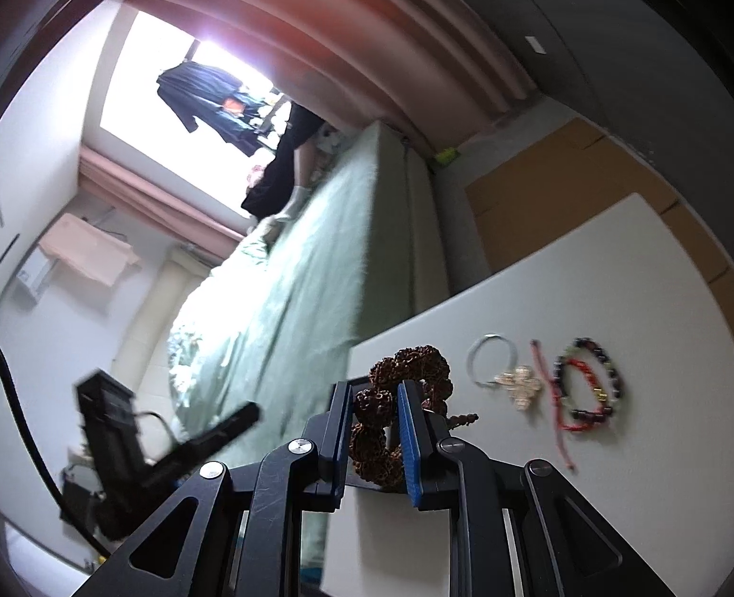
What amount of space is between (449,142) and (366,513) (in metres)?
1.645

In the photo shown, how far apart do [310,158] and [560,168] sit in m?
1.210

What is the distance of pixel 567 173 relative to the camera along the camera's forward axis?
77.7 cm

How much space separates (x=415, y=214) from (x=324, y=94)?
92.1 cm

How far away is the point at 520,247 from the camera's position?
0.826m

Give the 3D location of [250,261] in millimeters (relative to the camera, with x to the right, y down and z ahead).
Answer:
(-648, -210, 1542)

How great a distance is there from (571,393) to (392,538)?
0.698 ft

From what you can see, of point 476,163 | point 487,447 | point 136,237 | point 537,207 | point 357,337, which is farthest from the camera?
point 136,237

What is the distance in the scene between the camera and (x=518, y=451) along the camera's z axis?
18.5 centimetres

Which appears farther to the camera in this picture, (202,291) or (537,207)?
(202,291)

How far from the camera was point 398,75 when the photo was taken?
1.108m

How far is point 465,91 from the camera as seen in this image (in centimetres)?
111.0

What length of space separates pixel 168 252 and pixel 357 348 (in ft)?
8.087

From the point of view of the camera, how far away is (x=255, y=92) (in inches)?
70.78

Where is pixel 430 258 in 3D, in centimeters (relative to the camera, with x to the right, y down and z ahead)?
(18.6, -12.0, 84.3)

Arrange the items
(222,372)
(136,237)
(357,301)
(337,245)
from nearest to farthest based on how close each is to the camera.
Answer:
(357,301) → (337,245) → (222,372) → (136,237)

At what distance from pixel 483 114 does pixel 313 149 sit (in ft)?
3.013

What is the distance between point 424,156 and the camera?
1.467 m

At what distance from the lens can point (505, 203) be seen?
96.8 centimetres

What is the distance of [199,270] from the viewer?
7.429 feet

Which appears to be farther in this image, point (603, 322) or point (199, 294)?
point (199, 294)

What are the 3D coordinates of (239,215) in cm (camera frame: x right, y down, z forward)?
(-94.0, -62.2, 197.4)
